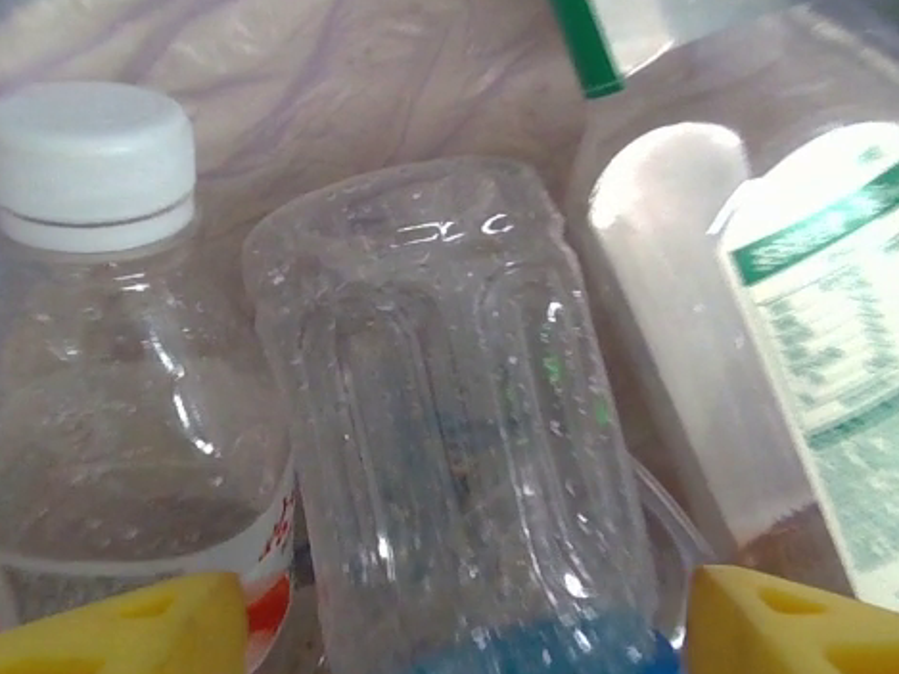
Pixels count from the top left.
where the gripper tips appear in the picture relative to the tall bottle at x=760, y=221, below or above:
below
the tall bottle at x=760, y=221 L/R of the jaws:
right
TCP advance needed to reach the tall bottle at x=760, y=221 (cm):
5.4
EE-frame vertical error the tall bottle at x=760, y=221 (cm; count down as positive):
-3.4
